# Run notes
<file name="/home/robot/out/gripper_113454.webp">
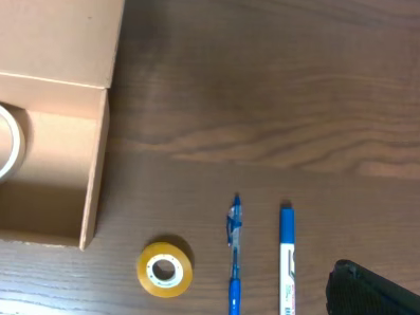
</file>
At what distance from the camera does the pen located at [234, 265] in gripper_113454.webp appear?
about 0.38 metres
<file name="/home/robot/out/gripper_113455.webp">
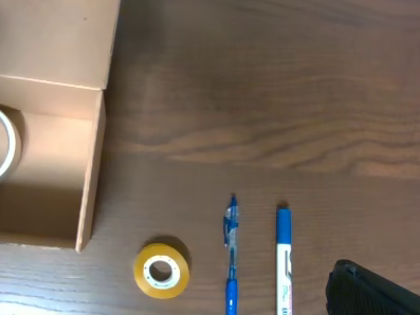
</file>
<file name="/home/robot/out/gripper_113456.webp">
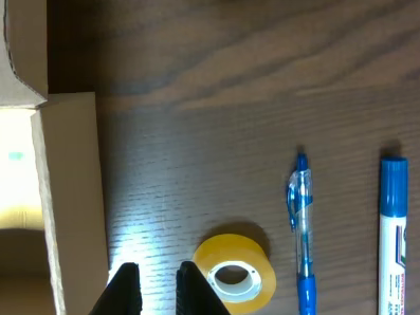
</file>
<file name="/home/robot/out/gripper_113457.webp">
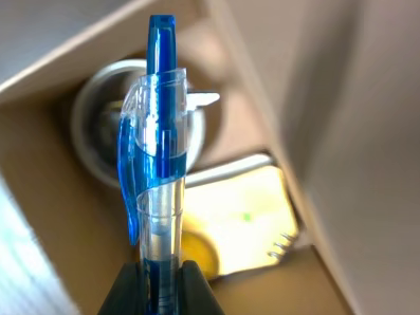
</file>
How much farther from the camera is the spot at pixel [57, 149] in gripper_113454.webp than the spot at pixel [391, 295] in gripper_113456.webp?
0.09 metres
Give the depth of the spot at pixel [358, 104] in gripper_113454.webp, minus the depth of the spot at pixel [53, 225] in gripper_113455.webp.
0.12 metres
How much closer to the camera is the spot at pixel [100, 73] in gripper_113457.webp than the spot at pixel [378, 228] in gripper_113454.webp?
0.21 metres
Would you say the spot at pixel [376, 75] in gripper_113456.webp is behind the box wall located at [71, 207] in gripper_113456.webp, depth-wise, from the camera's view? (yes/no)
yes
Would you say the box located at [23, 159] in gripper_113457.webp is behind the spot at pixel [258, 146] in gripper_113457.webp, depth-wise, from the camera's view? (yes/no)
no
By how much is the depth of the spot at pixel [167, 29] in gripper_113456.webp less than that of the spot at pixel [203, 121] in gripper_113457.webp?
0.04 metres
